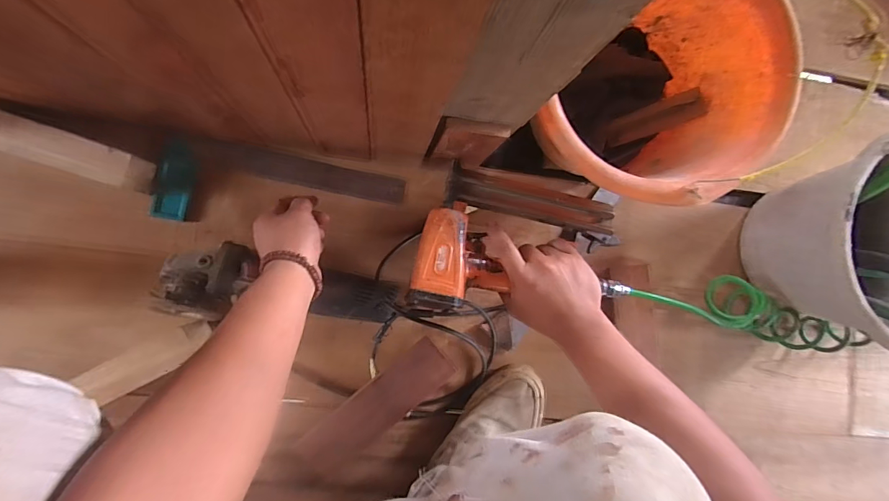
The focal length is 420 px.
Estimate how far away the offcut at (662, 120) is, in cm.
56.6
